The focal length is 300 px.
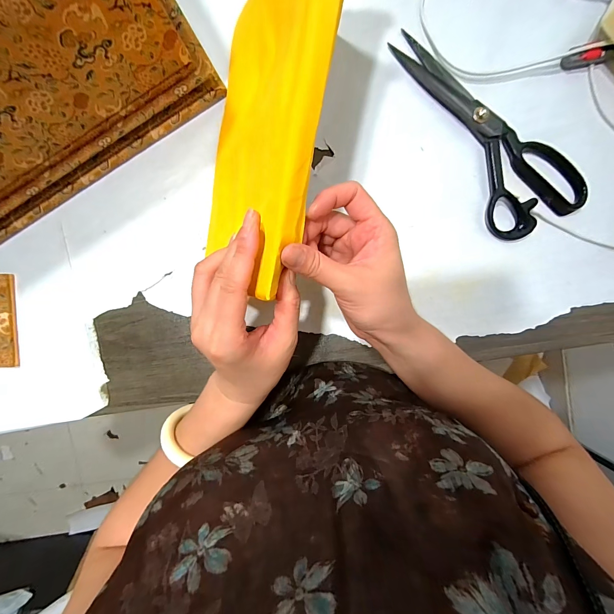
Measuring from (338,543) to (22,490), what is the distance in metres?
1.78

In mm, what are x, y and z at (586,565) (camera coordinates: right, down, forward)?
(146, 135, 155)

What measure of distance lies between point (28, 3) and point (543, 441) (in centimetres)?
50.7

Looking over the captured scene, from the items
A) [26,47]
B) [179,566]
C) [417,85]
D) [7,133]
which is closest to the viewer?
[179,566]

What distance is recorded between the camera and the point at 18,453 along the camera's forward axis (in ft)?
3.98

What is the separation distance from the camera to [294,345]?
0.24 m

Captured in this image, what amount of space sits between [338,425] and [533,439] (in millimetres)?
192

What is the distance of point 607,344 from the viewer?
2.519ft

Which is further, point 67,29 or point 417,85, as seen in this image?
point 417,85

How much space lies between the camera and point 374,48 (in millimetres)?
301

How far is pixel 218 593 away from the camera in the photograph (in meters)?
0.15

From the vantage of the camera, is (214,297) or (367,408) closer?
(214,297)

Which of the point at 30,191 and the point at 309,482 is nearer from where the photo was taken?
the point at 309,482

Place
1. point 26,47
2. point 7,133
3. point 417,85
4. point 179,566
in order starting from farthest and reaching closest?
point 417,85
point 7,133
point 26,47
point 179,566

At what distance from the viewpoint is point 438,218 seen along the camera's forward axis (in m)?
0.32

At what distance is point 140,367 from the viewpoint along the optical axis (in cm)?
34.2

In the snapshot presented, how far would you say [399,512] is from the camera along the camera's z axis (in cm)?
16.9

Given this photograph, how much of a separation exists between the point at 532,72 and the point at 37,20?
0.42 meters

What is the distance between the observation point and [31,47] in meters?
0.20

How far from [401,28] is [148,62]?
246mm

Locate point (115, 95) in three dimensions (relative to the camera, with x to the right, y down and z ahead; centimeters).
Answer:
(-17.3, -19.1, 26.7)

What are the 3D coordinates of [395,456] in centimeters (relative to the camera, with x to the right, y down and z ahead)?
(5.9, 9.9, 19.6)

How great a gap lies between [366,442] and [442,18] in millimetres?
407
